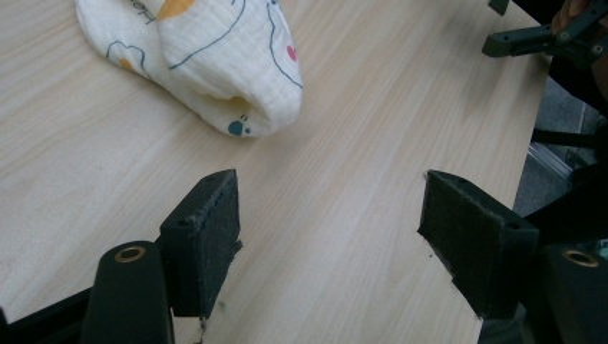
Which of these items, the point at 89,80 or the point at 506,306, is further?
the point at 89,80

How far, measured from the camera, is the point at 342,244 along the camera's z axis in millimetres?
189

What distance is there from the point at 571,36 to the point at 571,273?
0.792ft

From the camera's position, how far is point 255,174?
0.19 m

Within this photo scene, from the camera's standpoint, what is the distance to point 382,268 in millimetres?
193

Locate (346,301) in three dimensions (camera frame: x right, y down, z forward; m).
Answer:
(0.024, 0.075, 0.179)

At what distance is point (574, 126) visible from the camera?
1.39 metres

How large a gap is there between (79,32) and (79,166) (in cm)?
8.5

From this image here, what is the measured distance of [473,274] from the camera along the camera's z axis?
7.8 cm

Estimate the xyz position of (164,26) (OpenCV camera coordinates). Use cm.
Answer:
(-6.3, -6.6, 14.0)

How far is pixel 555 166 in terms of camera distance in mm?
1275

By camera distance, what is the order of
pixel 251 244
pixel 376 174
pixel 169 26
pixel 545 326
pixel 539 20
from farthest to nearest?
pixel 539 20, pixel 376 174, pixel 251 244, pixel 169 26, pixel 545 326

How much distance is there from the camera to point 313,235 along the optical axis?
0.18m

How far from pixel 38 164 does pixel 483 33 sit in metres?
0.38

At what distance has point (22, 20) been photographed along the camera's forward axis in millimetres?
173

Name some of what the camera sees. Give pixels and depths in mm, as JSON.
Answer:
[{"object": "cloth", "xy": [208, 58], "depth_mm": 137}]

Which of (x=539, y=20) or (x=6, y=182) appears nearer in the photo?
(x=6, y=182)

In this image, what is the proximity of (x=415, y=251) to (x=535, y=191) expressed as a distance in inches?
52.44
